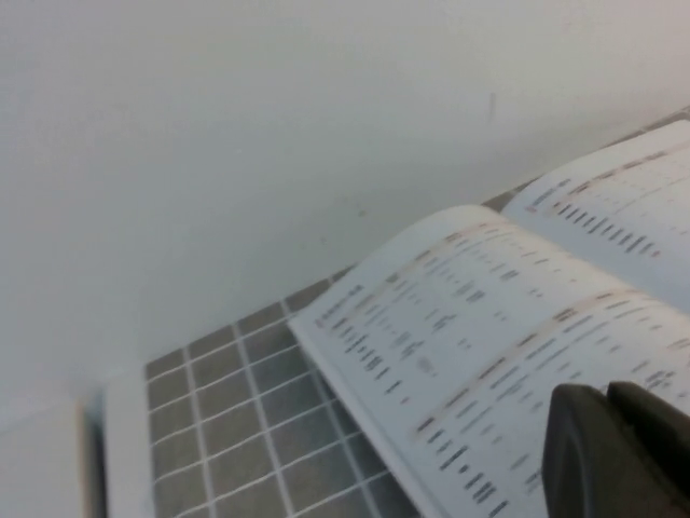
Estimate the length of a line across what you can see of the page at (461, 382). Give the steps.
Actual span ≈ 19.6 cm
Edges: (376, 446), (607, 275)
Apparent span = sqrt((607 - 376)^2 + (446 - 275)^2) = 287 px
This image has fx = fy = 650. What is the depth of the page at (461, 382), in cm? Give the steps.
Distance from the camera = focal length * actual span / apparent span = 650 * 19.6 / 287 = 44.4 cm
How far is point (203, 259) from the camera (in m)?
0.571
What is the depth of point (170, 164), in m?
0.515
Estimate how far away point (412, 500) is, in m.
0.377
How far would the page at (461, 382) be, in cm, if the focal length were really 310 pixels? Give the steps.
Distance from the camera = focal length * actual span / apparent span = 310 * 19.6 / 287 = 21.2 cm
